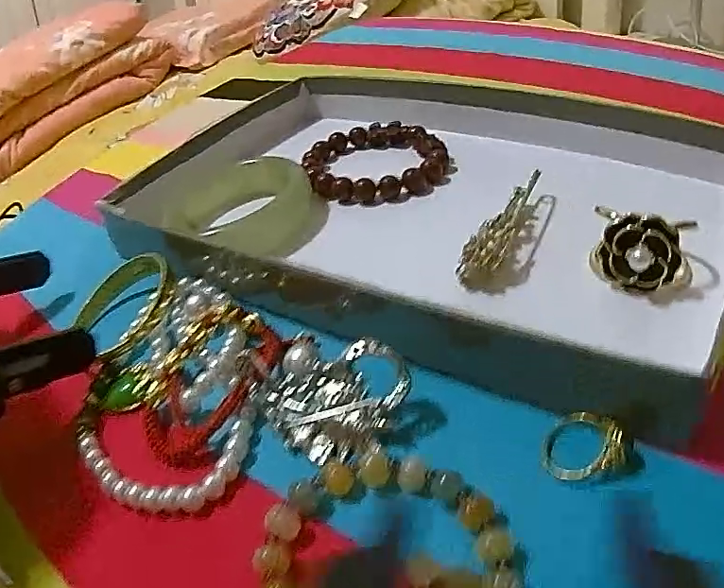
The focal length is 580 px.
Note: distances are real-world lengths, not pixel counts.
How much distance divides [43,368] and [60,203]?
0.254 m

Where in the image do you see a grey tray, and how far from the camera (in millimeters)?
(682, 348), 169 millimeters

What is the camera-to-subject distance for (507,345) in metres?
0.158

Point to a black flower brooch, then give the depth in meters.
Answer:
[642, 256], 0.184 meters

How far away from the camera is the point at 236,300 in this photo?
0.779ft

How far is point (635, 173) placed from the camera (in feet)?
0.852

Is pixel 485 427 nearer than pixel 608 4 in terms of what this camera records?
Yes

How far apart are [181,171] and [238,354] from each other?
166mm

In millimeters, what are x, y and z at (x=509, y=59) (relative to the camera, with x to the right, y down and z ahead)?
(112, -198, 449)

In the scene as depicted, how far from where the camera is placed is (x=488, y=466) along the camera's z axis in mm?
156

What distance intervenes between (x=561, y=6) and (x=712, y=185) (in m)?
1.050

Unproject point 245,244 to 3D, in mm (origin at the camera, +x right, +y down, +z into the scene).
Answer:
(-52, -22, 253)

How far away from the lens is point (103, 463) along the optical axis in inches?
7.19

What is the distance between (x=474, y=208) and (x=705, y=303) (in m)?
0.112

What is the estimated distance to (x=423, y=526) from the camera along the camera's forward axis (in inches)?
5.76

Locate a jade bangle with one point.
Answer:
(259, 200)

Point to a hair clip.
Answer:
(508, 243)

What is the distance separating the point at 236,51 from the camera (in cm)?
141.0

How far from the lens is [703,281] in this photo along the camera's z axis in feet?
0.629

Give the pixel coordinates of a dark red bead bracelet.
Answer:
(374, 158)

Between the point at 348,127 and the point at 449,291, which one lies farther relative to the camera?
the point at 348,127
